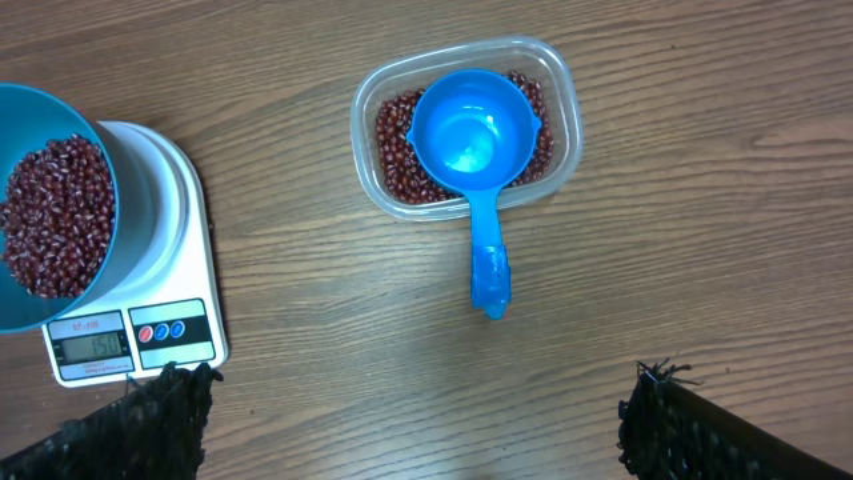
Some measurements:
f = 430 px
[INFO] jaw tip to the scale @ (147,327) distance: 0.361 m
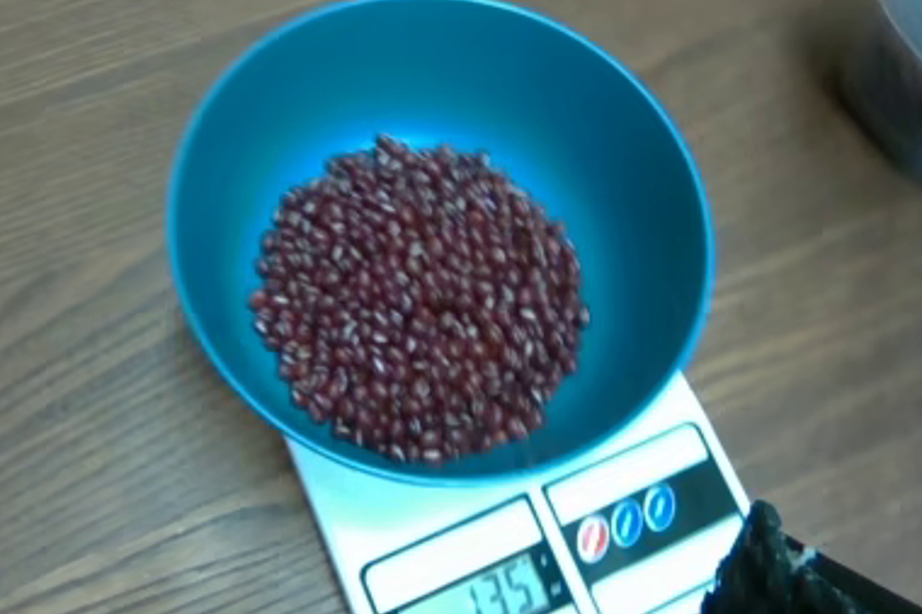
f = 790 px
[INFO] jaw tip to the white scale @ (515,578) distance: 0.206 m
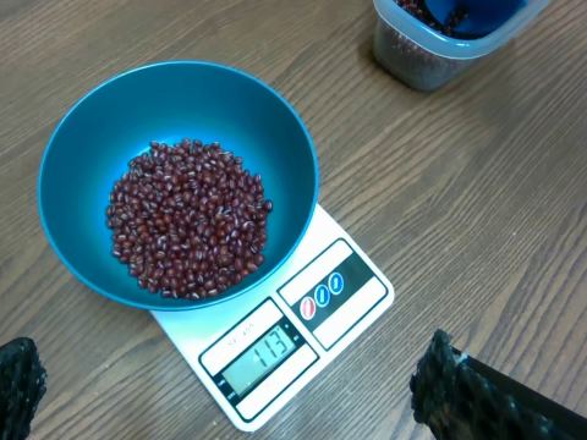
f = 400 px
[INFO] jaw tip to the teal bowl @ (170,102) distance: 0.233 m
